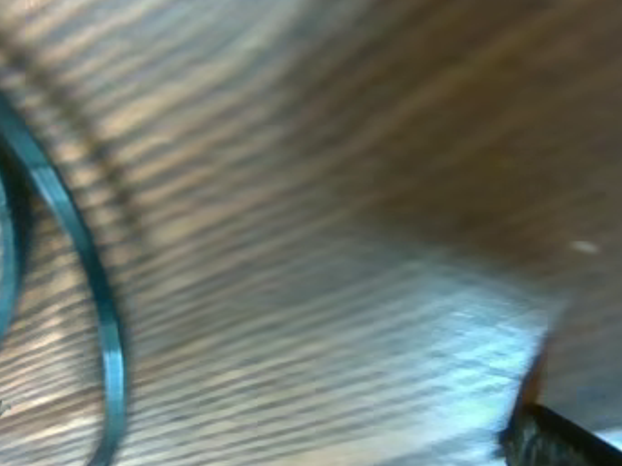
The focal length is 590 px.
the point at (521, 104) z distance from camera: 0.079 meters
range the point at (343, 129) to the point at (534, 425): 0.052 meters
the point at (499, 135) camera range: 0.082 meters
the point at (534, 425) observed depth: 0.090 meters
viewer distance to the point at (343, 129): 0.086 meters
camera depth of the point at (144, 450): 0.130 meters
